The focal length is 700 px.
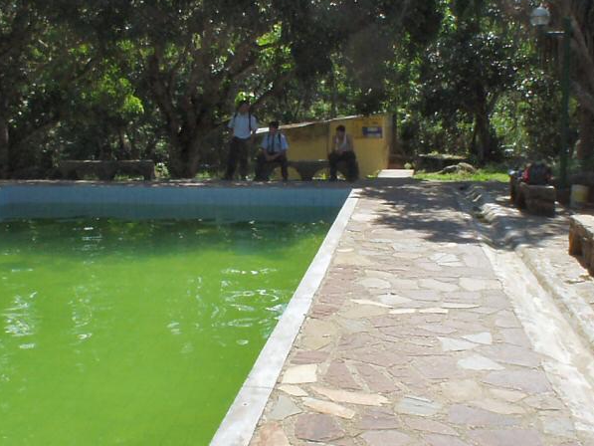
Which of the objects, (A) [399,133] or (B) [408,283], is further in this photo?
(A) [399,133]

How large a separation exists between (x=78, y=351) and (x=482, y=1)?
1305cm

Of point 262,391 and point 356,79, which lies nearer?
point 262,391

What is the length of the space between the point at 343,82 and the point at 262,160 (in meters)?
5.16

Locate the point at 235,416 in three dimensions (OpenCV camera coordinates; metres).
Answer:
(-0.31, 0.97, 3.57)

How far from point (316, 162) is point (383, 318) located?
37.0 ft

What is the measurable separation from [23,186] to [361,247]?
9488 mm

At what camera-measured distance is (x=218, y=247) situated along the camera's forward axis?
1002cm

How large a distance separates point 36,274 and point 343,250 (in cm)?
375

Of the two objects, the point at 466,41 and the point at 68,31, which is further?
the point at 466,41

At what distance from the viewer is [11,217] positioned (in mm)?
13092

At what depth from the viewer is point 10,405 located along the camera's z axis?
4.76 metres

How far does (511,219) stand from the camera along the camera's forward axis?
31.5 feet

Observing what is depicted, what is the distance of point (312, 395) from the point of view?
3.85 meters

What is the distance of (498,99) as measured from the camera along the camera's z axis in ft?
95.7

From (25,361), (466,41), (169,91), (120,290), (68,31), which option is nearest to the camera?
(25,361)

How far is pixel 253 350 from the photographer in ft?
19.1

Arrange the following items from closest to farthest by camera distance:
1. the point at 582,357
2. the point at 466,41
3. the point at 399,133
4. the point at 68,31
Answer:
the point at 582,357 → the point at 68,31 → the point at 466,41 → the point at 399,133

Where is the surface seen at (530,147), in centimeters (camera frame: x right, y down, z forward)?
(942, -303, 2817)

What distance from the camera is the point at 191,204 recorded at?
45.5 ft

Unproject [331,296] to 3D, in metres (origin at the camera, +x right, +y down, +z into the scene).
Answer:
(0.28, 0.59, 5.69)

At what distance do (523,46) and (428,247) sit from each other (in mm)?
15257

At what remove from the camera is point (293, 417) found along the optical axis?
360cm
